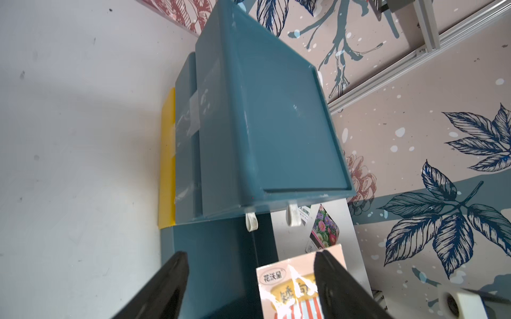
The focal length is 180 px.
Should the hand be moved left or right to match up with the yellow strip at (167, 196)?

left

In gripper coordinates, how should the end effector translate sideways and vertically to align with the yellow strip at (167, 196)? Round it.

left 12 cm, down 7 cm

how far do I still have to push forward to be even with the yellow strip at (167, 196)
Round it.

about 14 cm

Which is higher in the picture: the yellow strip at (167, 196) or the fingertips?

the yellow strip at (167, 196)

